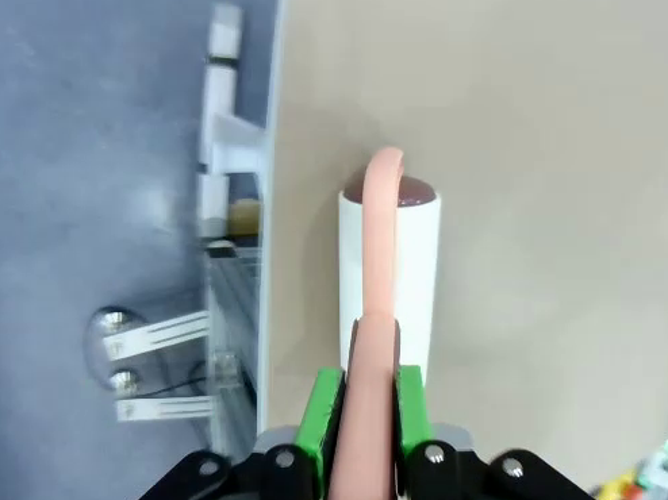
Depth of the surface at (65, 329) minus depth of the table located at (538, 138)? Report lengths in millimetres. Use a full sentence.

From the camera, the surface at (65, 329) is more distant than the table located at (538, 138) by 784 mm.

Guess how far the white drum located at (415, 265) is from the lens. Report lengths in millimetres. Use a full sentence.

The white drum located at (415, 265) is at a depth of 193 mm.

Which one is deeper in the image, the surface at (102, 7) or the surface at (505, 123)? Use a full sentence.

Of the surface at (505, 123) and the surface at (102, 7), the more remote from the camera is the surface at (102, 7).

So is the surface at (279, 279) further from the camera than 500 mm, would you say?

No.

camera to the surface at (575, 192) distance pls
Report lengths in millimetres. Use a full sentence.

The z-distance from the camera to the surface at (575, 192) is 293 mm.

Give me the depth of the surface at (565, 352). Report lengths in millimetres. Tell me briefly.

The camera depth at the surface at (565, 352) is 348 mm.

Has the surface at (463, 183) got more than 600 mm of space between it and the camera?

No.

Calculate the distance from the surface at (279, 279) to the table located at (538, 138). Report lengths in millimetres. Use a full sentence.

The table located at (538, 138) lies at a distance from the surface at (279, 279) of about 169 mm.

